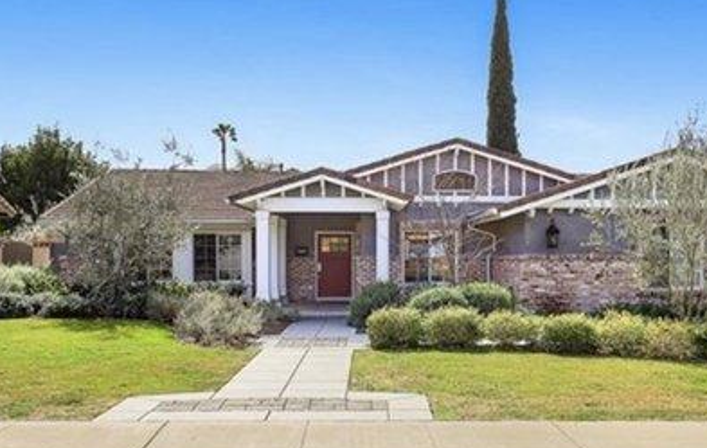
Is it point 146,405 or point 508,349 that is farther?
point 508,349

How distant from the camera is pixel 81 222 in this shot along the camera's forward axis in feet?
62.2

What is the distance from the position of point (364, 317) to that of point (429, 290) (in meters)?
1.71

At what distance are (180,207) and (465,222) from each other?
754cm

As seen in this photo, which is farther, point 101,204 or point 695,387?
point 101,204

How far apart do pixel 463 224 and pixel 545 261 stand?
4.25 meters

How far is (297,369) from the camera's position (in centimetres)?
1199

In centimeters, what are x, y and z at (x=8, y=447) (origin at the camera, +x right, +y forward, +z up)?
(-295, 720, -191)

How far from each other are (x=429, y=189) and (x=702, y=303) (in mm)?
10469

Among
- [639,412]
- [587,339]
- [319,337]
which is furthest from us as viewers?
[319,337]

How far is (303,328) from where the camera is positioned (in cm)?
1796

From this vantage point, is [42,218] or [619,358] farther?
[42,218]

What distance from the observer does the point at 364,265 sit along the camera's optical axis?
73.4ft

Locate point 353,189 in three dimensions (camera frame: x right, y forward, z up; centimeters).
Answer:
(1, 2123, 86)

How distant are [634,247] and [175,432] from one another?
10969 mm

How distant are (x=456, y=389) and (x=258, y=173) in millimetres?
21630

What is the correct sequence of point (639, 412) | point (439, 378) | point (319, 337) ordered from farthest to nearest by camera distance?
point (319, 337) > point (439, 378) > point (639, 412)

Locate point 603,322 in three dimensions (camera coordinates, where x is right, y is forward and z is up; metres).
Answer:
(4.14, 13.41, -1.63)

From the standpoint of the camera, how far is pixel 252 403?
928 centimetres

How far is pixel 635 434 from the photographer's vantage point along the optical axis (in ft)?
24.2

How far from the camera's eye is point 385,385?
10.3m

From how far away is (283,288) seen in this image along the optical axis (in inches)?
944

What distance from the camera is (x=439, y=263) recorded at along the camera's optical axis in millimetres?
22648
